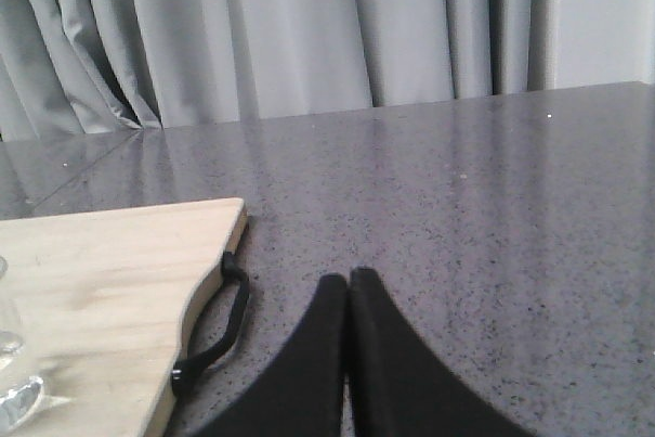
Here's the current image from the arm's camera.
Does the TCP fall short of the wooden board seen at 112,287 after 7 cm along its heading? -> yes
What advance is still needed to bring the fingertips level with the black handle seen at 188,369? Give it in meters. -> 0.095 m along the approach axis.
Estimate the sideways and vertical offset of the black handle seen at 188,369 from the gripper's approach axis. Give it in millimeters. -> Aligning the claw with the black handle seen at 188,369 in the end effector's frame takes 72 mm left and 99 mm down.
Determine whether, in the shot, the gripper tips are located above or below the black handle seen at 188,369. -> The gripper tips appear above the black handle seen at 188,369 in the shot.
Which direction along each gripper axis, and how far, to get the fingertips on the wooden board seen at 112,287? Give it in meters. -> The gripper should go 0.134 m left, 0.101 m down and 0.164 m forward.
